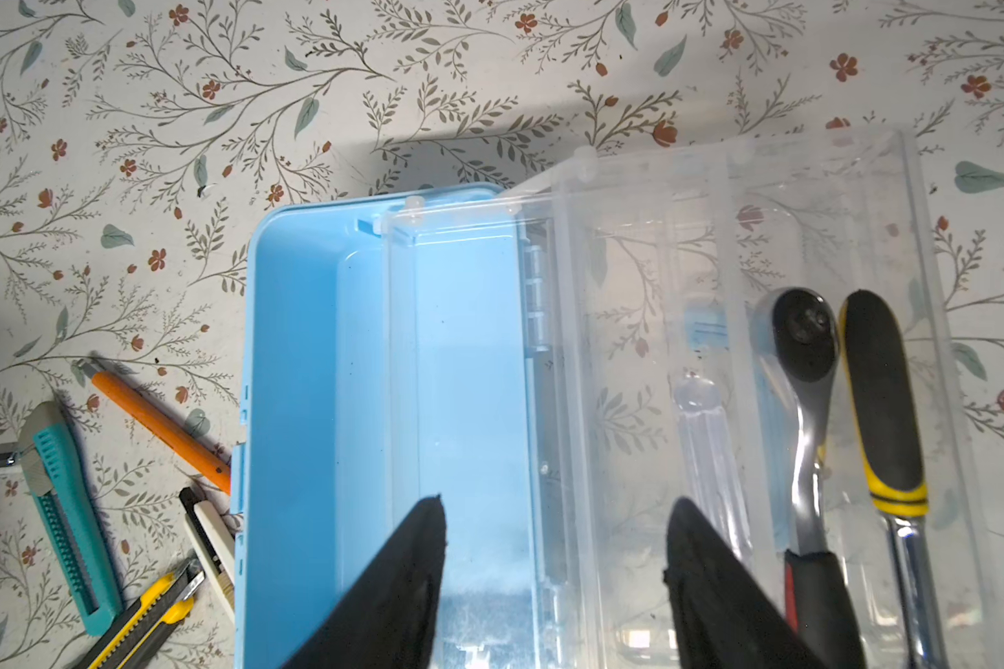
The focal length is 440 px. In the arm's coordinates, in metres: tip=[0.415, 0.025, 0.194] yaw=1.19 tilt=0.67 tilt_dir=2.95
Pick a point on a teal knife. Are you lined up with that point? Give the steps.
Teal knife: pixel (45, 442)
Spot straight below the gripper: (595, 418)
Offset right in the picture ≈ -0.398 m
Offset up in the picture ≈ -0.019 m
Picture right, in the arm's axes = (cos(yaw), sin(yaw)) = (cos(1.19), sin(1.19)) = (0.372, 0.928)
Picture up, in the arm's axes = (-sin(yaw), cos(yaw)) = (-0.928, 0.372)
Move = offset right × picture right + offset up × picture up = -0.398 × (0.372, 0.928) + (-0.019) × (-0.928, 0.372) = (-0.130, -0.376) m
Target = tip + move = (0.415, 0.025) + (-0.130, -0.376) = (0.285, -0.351) m
Length of the move = √((-0.130)² + (-0.376)²) = 0.398 m
Lined up (within 0.02 m)? 0.398 ≥ 0.02, so no
